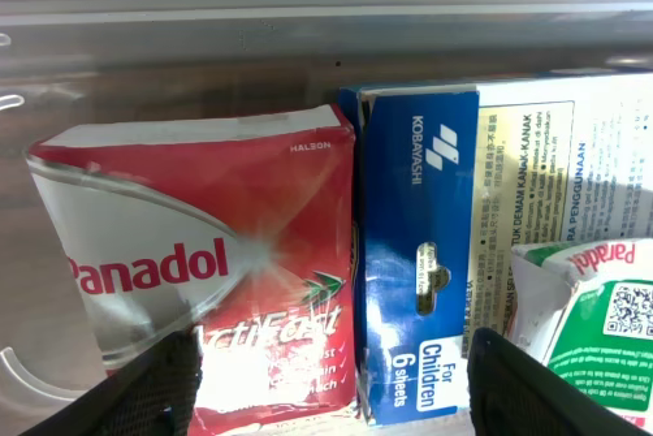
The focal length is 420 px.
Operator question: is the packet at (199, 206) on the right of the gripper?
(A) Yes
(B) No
B

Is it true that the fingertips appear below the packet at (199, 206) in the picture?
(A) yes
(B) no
A

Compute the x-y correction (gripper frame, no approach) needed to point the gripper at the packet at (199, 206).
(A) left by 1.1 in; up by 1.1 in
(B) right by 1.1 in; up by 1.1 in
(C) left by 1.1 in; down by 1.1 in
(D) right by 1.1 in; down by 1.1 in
A

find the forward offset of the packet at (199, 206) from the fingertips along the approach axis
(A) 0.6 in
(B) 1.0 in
A

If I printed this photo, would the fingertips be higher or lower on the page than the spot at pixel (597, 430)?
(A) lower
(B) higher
B

